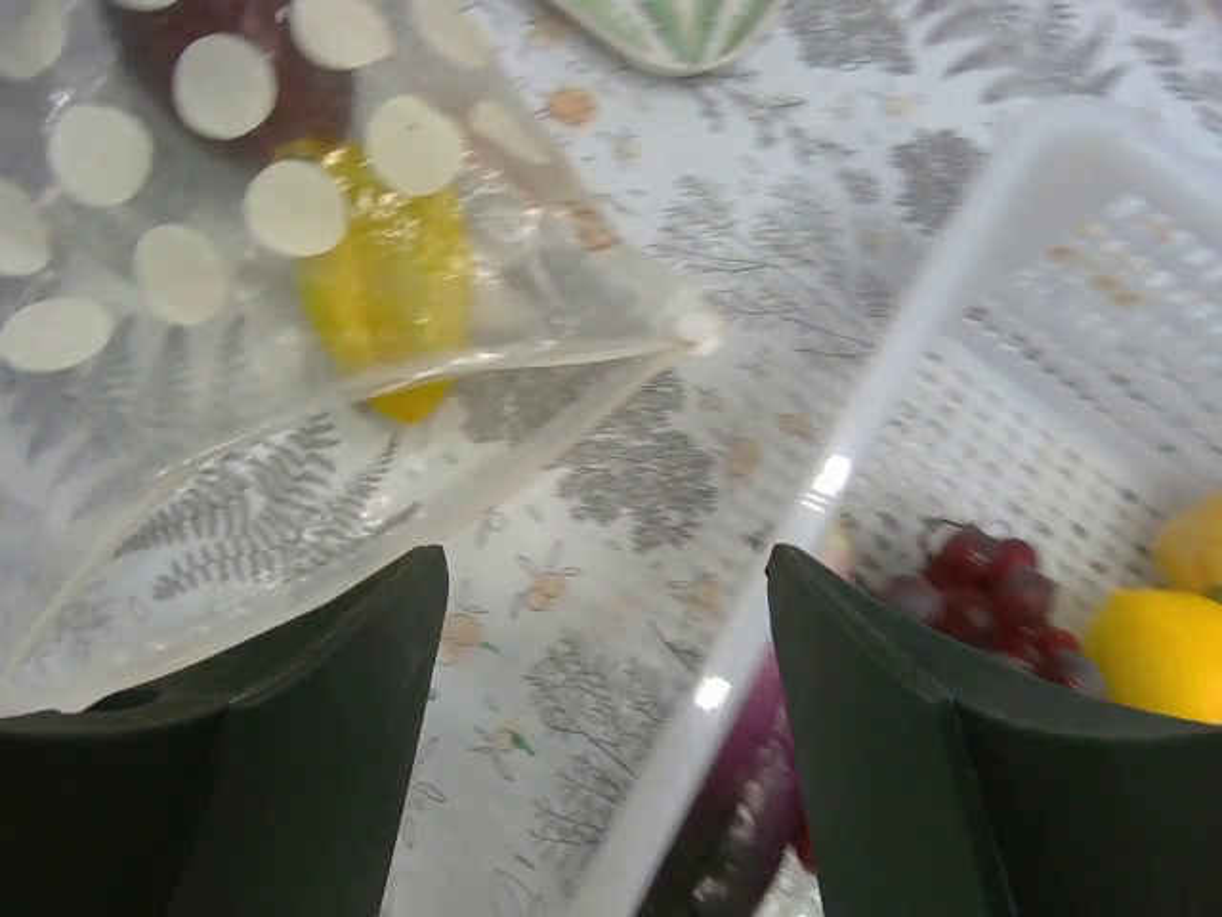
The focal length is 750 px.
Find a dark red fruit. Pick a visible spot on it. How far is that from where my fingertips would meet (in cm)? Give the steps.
Where the fingertips would meet: pixel (604, 563), depth ≈ 14.9 cm
Dark red fruit: pixel (965, 562), depth ≈ 25.7 cm
Ahead = object depth - fingertip depth = 25.7 - 14.9 = 10.8 cm
Right of the fingertips ≈ 12.3 cm
Down from the fingertips ≈ 1.4 cm
Distance = sqrt(ahead^2 + right^2 + down^2) = sqrt(10.8^2 + 12.3^2 + 1.4^2) = 16.4 cm
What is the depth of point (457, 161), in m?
0.244
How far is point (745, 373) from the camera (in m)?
0.314
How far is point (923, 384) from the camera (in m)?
0.325
